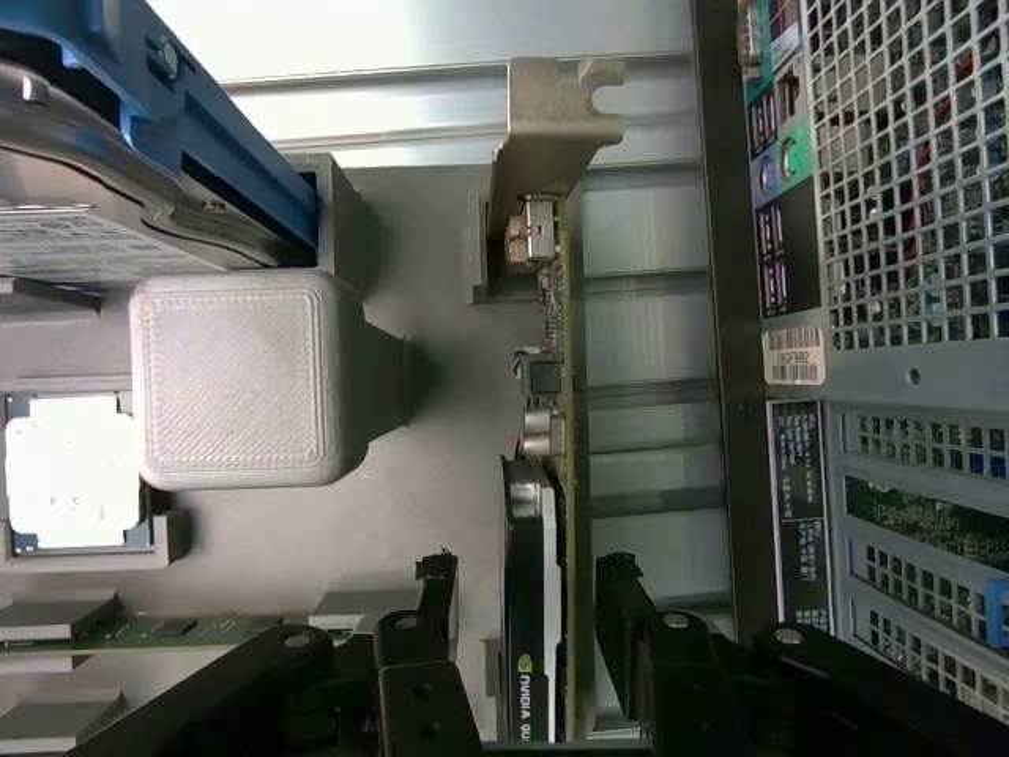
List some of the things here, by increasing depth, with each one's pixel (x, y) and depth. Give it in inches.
gray plastic block: [26, 663], 7.6 in
gray plastic block: [33, 617], 7.9 in
gray plastic block: [335, 611], 7.9 in
gray plastic block: [41, 721], 8.1 in
gray plastic block: [171, 530], 8.2 in
gray plastic block: [52, 313], 8.4 in

